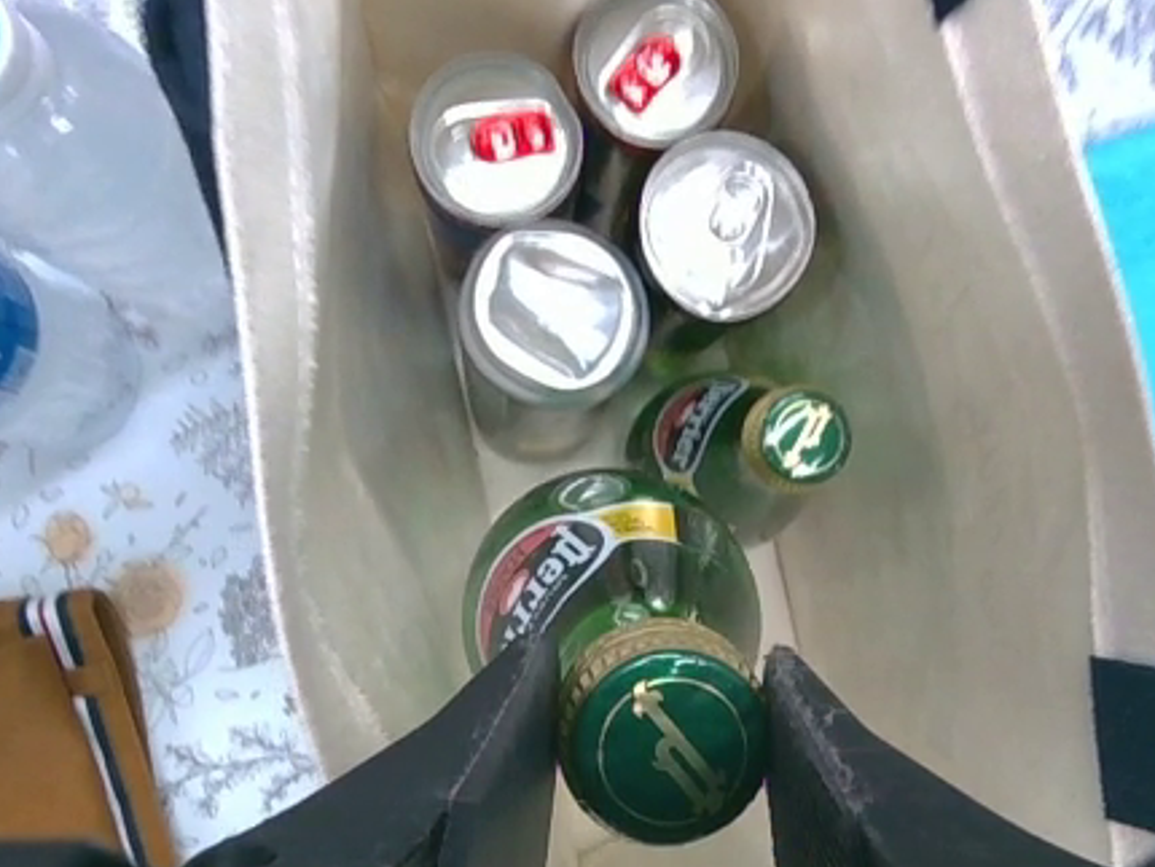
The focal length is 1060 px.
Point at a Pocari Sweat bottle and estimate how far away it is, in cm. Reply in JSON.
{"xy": [44, 116], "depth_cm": 25.3}
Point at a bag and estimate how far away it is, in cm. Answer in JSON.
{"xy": [992, 540], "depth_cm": 28.5}
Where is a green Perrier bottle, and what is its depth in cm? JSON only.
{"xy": [611, 559], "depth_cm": 18.7}
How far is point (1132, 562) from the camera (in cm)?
22.8
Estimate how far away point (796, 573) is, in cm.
45.0
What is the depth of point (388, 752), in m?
0.101
